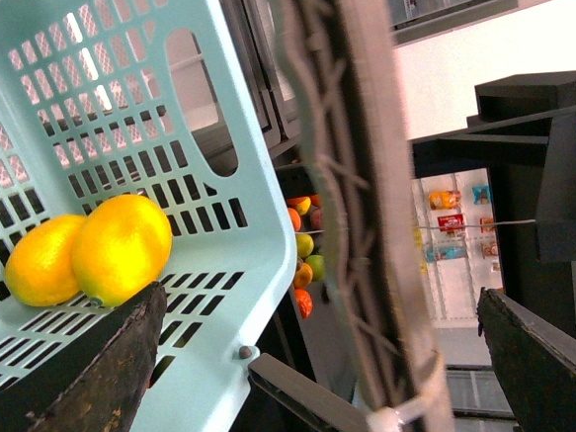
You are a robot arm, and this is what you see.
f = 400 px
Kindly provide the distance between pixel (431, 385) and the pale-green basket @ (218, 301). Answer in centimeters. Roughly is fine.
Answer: 19 cm
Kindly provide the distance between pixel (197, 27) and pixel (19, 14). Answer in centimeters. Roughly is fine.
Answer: 14 cm
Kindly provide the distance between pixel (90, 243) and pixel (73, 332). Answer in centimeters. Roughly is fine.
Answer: 6 cm
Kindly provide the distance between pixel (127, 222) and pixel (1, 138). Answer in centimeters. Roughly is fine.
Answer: 13 cm
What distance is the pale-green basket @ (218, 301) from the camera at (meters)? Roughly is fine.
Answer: 0.26 m
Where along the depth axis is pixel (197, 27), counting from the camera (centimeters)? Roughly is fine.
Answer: 26 cm
